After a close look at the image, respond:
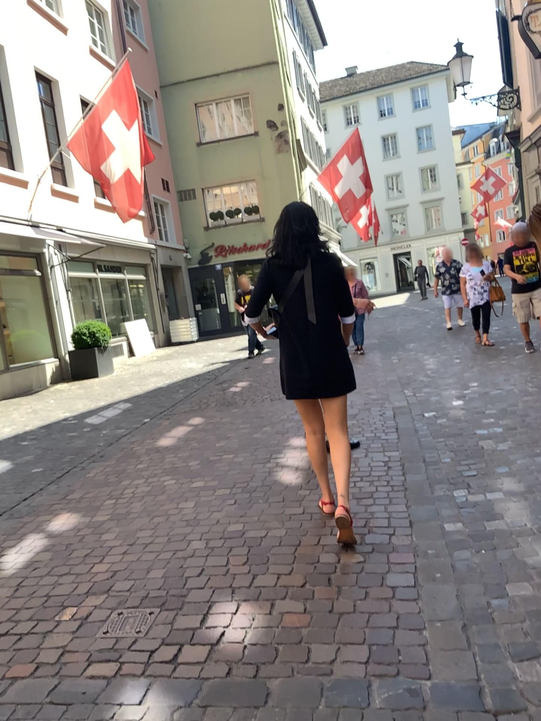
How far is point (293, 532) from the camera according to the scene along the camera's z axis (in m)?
3.20

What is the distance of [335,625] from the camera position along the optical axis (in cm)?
230

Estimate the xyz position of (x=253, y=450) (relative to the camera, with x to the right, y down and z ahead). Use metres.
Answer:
(-0.15, 0.76, 4.99)

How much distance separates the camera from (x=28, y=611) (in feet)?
8.85

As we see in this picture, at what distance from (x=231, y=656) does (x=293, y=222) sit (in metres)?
1.95

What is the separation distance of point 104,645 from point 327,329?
1716 millimetres

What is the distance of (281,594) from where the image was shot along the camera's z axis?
2.56 metres

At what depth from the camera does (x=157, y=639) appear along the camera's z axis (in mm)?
2336

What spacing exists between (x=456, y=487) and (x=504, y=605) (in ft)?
4.31

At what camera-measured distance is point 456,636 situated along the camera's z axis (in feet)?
7.09

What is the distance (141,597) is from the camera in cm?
269

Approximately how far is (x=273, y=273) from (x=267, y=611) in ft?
5.30

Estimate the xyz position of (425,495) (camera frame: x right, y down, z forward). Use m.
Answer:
(0.90, 0.80, 3.54)

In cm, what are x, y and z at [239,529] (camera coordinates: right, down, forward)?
(-18, 94, 332)

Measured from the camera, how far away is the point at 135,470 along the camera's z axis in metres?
4.82

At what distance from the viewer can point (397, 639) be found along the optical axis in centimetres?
218
